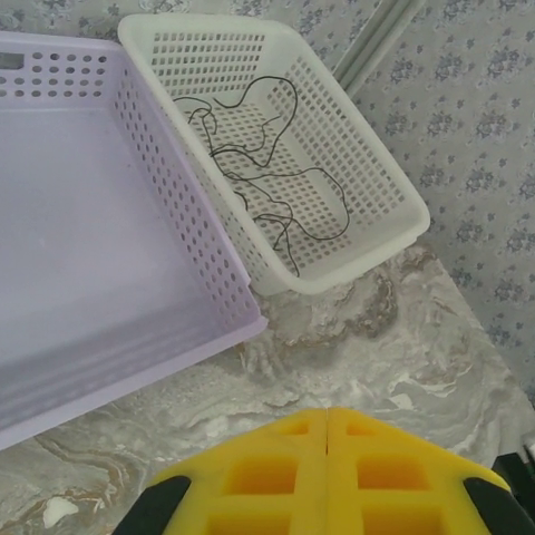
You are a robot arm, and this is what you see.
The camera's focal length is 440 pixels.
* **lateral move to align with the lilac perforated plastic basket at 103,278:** 0.209 m to the left
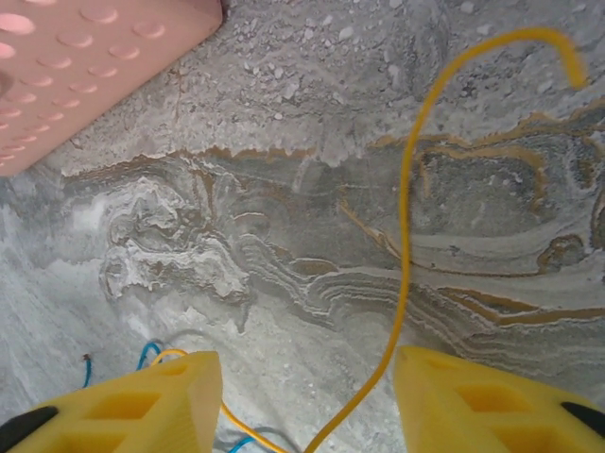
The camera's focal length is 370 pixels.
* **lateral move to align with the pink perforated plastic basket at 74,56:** 0.073 m to the left
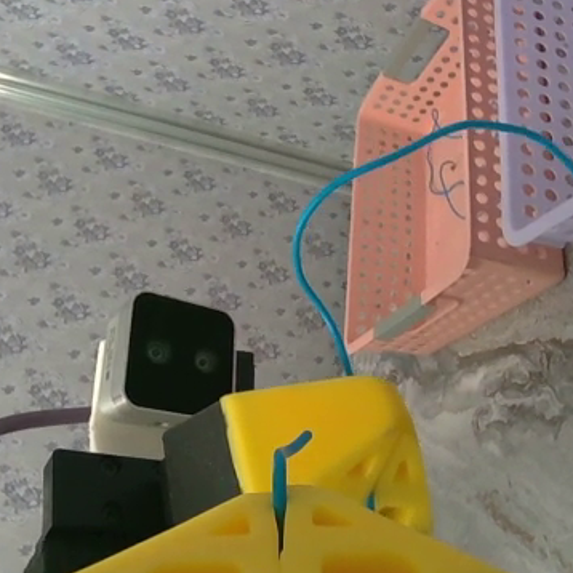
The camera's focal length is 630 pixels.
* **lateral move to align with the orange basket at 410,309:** 0.103 m to the right
